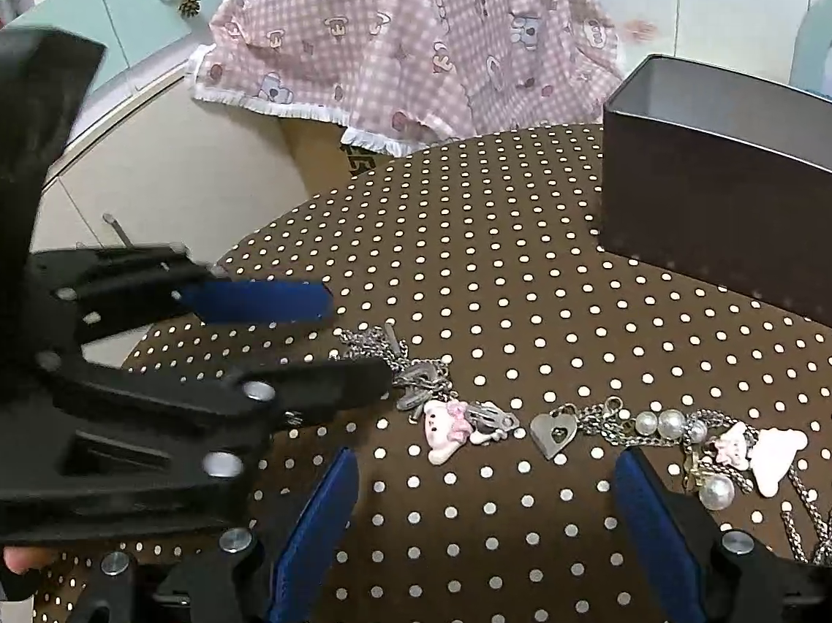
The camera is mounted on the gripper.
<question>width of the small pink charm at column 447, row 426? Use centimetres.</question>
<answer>1.5 cm</answer>
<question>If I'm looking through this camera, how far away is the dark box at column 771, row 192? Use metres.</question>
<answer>0.132 m</answer>
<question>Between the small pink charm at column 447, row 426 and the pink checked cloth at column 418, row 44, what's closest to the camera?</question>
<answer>the small pink charm</answer>
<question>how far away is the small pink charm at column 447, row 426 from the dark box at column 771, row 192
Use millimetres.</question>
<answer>142 mm</answer>
